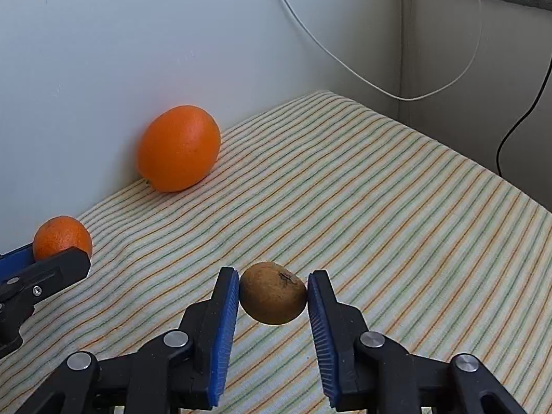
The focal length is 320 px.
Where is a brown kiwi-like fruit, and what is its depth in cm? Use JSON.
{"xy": [271, 295], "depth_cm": 11.3}
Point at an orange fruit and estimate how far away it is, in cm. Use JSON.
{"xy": [179, 147], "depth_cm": 23.2}
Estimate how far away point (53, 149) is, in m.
0.220
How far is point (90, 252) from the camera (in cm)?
15.8
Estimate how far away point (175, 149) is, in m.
0.232
